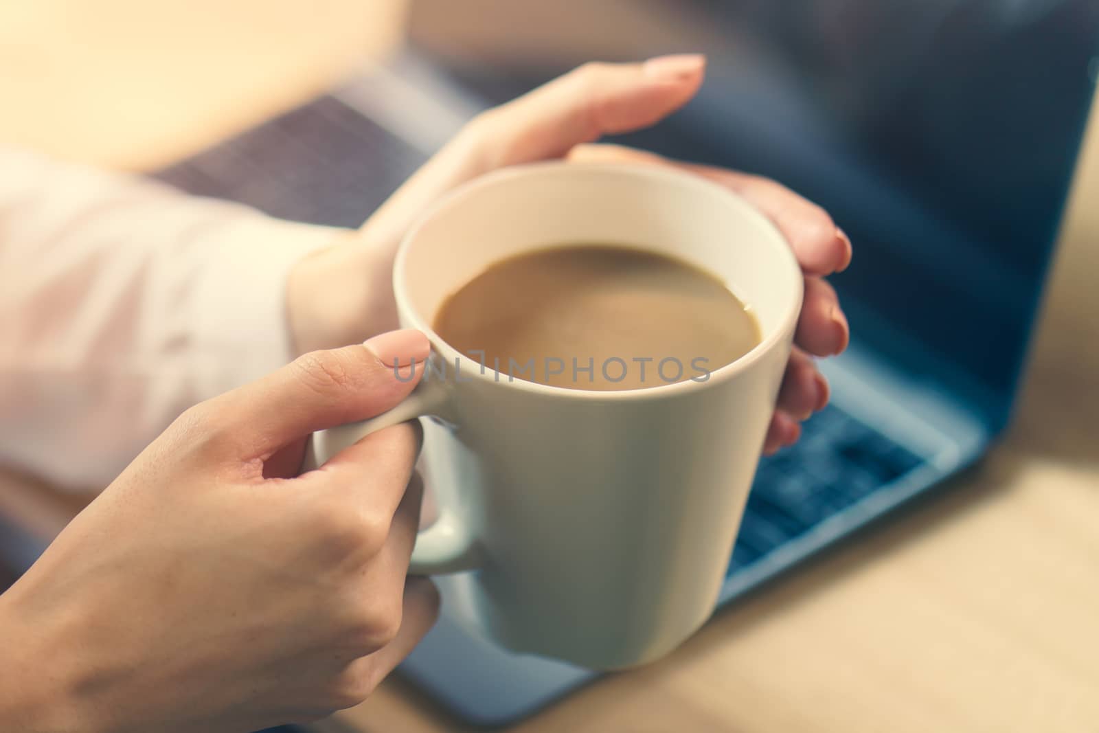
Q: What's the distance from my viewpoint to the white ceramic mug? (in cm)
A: From where the picture was taken, the white ceramic mug is about 30.2 cm away.
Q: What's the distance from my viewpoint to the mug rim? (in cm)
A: From where the picture was taken, the mug rim is about 29.2 cm away.
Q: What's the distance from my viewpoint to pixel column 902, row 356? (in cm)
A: From where the picture was taken, pixel column 902, row 356 is about 44.4 cm away.
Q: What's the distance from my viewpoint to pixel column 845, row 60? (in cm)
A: From where the picture was taken, pixel column 845, row 60 is about 40.6 cm away.
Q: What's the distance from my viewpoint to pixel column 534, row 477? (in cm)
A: From where the picture was taken, pixel column 534, row 477 is about 30.7 cm away.
